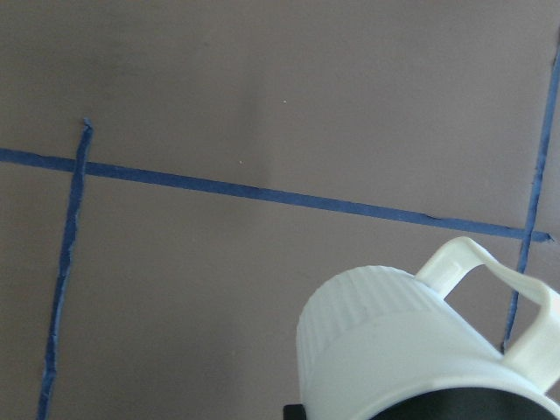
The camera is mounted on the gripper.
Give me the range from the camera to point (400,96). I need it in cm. about 35.3 centimetres
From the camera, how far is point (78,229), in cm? about 31.2 centimetres
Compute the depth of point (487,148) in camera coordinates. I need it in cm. about 37.3 centimetres
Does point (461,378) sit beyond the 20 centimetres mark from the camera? no
